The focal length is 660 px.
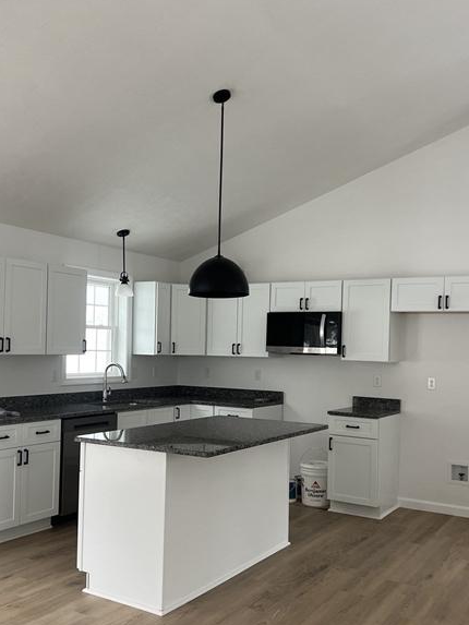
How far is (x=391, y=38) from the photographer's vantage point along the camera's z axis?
4180 mm

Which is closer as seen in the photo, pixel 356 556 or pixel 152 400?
pixel 356 556

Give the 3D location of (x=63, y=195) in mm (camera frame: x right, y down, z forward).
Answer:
(-1334, -909, 5155)

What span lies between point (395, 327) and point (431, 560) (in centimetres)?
213

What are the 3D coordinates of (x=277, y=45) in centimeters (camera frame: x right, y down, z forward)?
(26, -159, 399)

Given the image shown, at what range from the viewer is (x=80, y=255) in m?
6.18

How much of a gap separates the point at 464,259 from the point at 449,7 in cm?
241

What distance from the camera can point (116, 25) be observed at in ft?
11.2

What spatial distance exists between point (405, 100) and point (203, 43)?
6.44 feet

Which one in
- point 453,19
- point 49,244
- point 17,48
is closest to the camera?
point 17,48

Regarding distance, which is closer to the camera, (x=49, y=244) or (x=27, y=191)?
(x=27, y=191)

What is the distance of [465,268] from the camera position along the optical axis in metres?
5.84

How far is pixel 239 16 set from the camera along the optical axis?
362 centimetres

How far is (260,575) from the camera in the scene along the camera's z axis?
4159mm

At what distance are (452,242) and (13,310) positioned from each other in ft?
12.5

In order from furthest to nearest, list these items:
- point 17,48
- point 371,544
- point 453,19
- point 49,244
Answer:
point 49,244, point 371,544, point 453,19, point 17,48

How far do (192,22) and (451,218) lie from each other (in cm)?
330

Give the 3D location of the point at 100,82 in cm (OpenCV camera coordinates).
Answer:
(-77, -133, 385)

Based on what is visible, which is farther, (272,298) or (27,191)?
(272,298)

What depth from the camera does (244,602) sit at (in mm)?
3712

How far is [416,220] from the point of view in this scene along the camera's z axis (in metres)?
6.13

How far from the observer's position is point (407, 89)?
16.0 ft

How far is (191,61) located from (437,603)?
3.47m
